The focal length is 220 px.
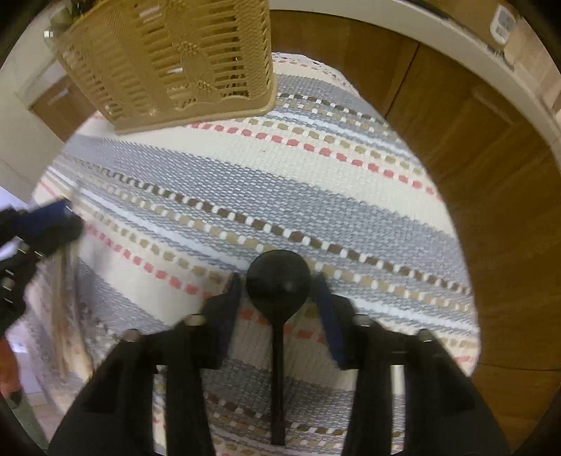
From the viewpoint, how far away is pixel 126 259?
140mm

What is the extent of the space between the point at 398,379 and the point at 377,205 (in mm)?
130

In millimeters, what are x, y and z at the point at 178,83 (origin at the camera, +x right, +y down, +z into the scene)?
(-77, -110, 124)

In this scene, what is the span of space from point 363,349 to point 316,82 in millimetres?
223

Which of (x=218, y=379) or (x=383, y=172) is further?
(x=383, y=172)

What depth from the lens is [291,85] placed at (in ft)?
0.591

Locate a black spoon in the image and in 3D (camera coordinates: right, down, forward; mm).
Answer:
(277, 277), at (-1, 26, 114)

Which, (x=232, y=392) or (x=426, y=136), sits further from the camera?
(x=426, y=136)

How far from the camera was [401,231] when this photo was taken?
136 millimetres

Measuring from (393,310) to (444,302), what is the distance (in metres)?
0.048

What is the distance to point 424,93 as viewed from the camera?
255mm

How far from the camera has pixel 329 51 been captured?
23.3cm

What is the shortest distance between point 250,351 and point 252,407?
4.4 centimetres

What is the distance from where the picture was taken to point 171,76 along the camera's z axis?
115mm

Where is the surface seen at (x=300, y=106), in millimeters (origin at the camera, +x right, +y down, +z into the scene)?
(19, -109, 171)

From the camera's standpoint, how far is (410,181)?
0.146 m

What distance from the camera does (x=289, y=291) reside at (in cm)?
11.2

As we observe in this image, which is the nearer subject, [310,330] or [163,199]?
[310,330]
